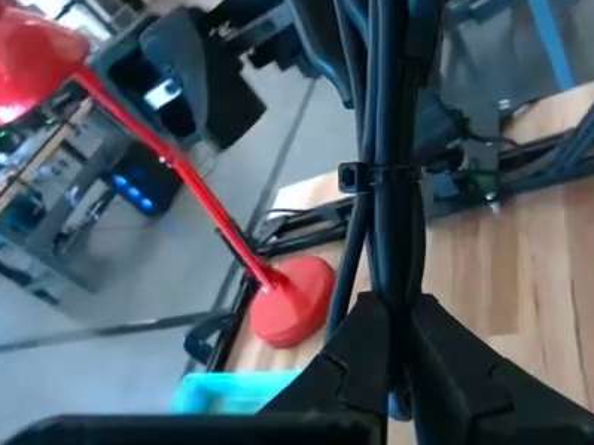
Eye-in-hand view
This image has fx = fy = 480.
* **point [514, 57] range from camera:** 2373mm.
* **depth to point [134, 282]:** 3526mm.
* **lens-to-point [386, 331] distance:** 83mm.
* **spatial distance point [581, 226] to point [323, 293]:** 344mm.
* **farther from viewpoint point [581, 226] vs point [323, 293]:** Point [323, 293].
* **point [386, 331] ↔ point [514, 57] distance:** 2679mm.
